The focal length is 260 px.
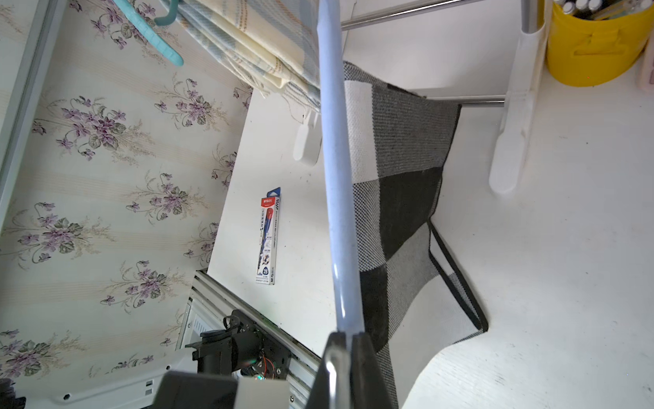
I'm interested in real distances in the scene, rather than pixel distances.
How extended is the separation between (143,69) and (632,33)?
0.815m

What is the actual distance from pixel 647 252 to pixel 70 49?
0.927m

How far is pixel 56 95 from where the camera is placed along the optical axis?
52.8 cm

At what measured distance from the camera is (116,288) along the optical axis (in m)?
0.663

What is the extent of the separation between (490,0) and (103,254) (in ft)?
2.920

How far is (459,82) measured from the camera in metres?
0.396

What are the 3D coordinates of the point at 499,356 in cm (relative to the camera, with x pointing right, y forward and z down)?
(21.7, 32.2, 17.7)

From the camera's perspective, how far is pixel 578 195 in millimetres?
293

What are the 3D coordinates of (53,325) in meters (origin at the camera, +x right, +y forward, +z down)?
(-0.568, 0.594, 0.233)

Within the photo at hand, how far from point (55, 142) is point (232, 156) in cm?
36.1

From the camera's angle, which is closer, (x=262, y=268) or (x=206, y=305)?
(x=262, y=268)

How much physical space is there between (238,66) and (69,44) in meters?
0.407

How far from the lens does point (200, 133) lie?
0.729m

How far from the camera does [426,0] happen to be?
447 mm

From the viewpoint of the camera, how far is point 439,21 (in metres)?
0.432

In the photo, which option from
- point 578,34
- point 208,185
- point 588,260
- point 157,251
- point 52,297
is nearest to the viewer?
point 578,34

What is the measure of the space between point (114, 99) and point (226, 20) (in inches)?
17.80

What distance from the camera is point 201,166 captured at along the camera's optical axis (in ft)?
2.455

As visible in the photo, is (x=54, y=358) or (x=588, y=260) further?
(x=54, y=358)

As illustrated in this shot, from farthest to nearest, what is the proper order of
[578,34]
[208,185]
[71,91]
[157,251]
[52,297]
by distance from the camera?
1. [208,185]
2. [157,251]
3. [52,297]
4. [71,91]
5. [578,34]

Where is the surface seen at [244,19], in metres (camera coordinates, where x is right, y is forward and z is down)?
(-0.093, 0.300, -0.197)

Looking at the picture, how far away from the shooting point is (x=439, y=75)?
1.376 ft

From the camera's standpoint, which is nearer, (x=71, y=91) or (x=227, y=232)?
(x=71, y=91)
